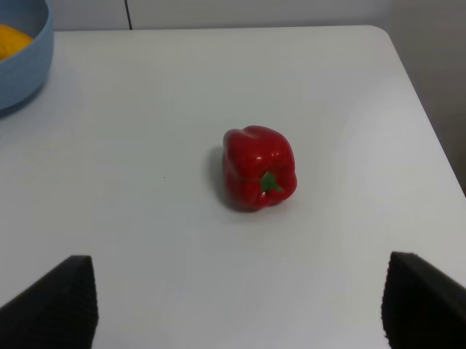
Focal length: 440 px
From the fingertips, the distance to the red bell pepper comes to 12.5 inches.
